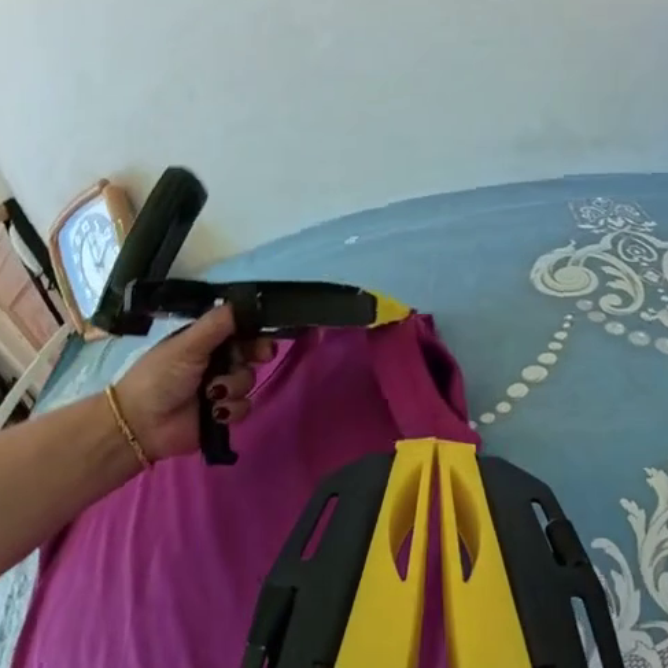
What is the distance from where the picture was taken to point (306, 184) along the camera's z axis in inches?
31.93

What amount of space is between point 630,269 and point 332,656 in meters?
0.445

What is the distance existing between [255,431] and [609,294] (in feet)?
1.238

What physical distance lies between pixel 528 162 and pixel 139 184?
86.8cm

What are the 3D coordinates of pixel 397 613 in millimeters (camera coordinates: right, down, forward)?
(10, 51, 58)

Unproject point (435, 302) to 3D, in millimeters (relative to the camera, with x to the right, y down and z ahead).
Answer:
(110, -38, 424)

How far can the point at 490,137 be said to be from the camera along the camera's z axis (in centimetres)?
64.1

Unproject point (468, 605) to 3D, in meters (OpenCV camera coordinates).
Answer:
(0.024, 0.050, 0.056)

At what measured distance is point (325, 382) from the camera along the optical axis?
1.261ft

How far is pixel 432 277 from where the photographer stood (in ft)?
1.538

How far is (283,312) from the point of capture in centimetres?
25.3

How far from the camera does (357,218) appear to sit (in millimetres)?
771

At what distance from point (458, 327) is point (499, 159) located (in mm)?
460

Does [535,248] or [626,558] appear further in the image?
[535,248]

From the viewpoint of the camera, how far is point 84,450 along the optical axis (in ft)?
0.778

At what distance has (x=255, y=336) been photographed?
0.266m

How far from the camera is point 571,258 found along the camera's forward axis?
39.3 centimetres

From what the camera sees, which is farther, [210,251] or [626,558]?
[210,251]

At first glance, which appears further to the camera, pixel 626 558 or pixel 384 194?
pixel 384 194

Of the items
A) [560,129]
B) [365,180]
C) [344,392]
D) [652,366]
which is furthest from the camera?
[365,180]

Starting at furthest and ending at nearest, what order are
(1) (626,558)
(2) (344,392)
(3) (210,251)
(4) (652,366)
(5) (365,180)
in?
(3) (210,251) → (5) (365,180) → (2) (344,392) → (4) (652,366) → (1) (626,558)

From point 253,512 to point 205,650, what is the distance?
119 mm

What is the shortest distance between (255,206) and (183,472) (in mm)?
644
